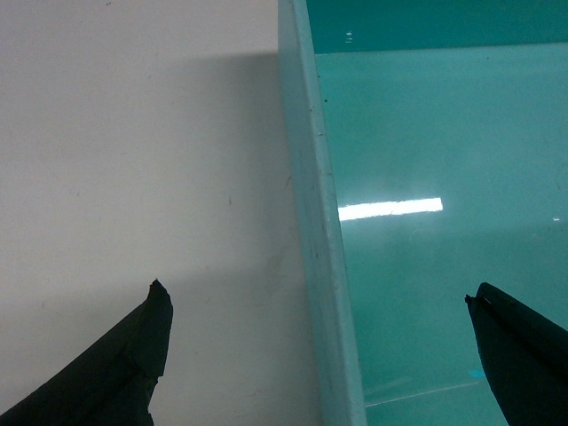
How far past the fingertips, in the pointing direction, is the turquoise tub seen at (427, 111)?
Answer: Something like 0.138 m.
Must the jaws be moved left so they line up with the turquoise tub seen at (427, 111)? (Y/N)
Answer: N
